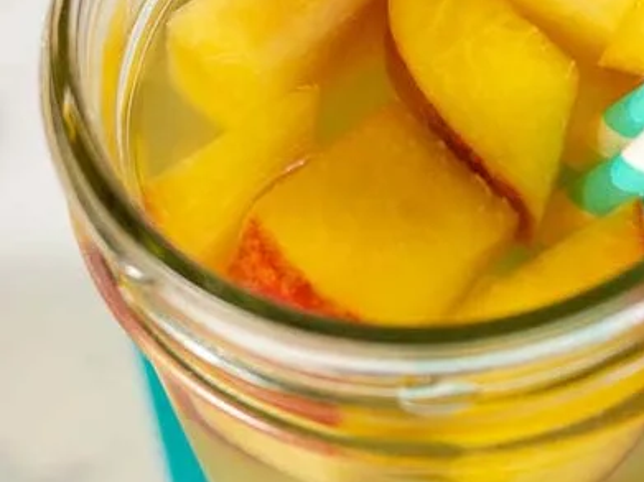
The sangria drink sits 40 cm from the camera.
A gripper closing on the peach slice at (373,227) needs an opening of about 2 cm.
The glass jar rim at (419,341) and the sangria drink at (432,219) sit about 3 cm from each other.
